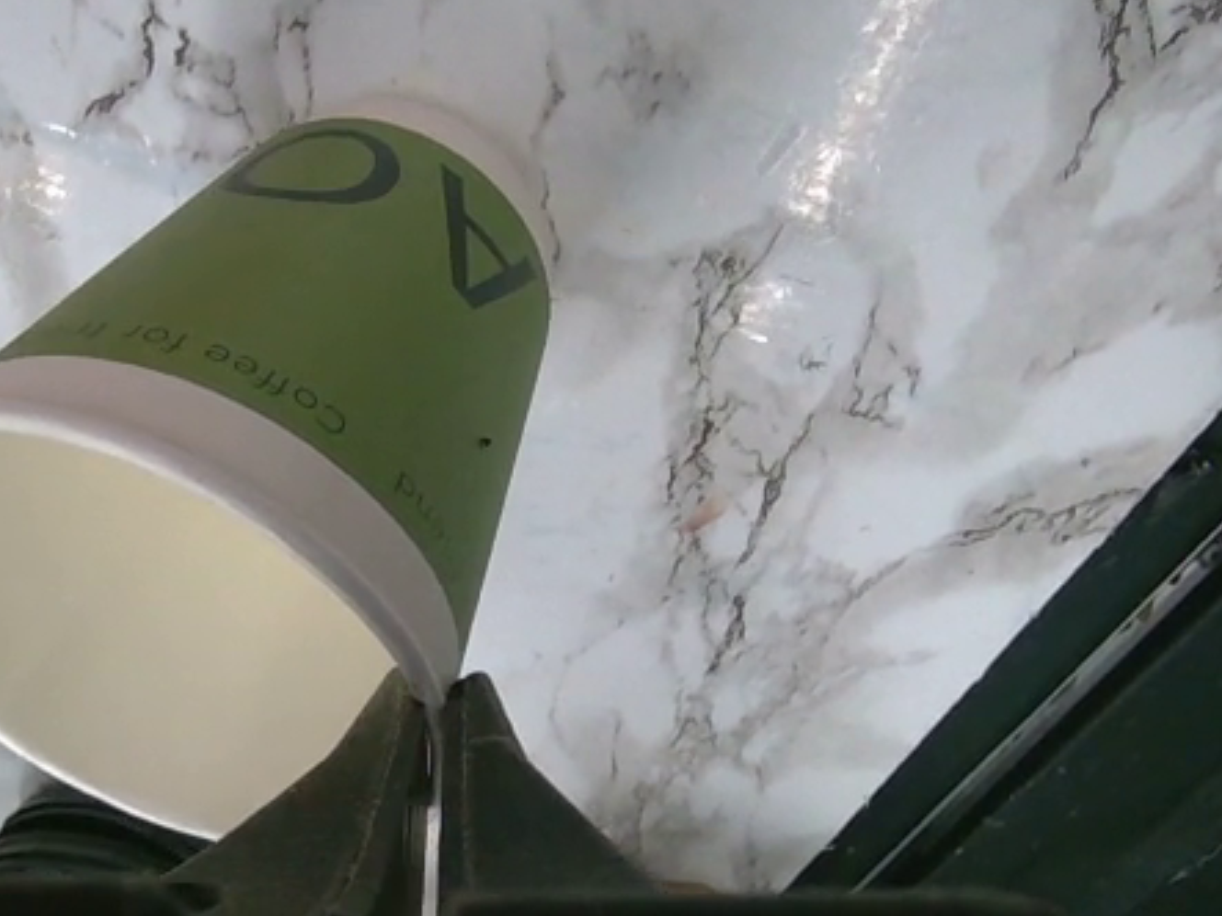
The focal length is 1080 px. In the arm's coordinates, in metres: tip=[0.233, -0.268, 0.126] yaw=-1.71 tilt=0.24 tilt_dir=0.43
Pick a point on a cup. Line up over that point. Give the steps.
Cup: pixel (164, 539)
Going straight down, the gripper lands at: (524, 318)
Gap right in the image ~ -0.051 m
Gap up in the image ~ -0.002 m
Image right, in the arm's axes = (cos(yaw), sin(yaw)) = (cos(-1.71), sin(-1.71)) = (-0.139, -0.990)
Image up, in the arm's axes = (-sin(yaw), cos(yaw)) = (0.990, -0.139)
Move = gap right * image right + gap up * image up = -0.051 * (-0.139, -0.990) + (-0.002) * (0.990, -0.139) = (0.005, 0.051) m
Target = tip + move = (0.233, -0.268) + (0.005, 0.051) = (0.238, -0.217) m
Distance to move = sqrt(0.005**2 + 0.051**2) = 0.051 m
Lined up before the move (within 0.02 m)? 0.051 >= 0.02, so no
